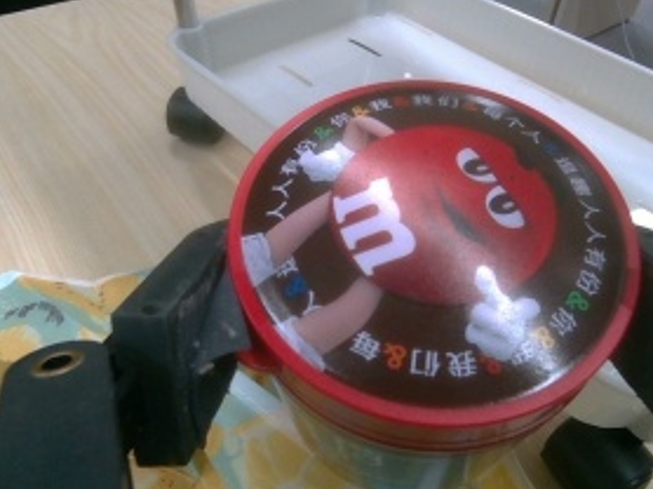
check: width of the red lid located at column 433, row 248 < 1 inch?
no
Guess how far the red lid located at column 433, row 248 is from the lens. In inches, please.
3.1 inches
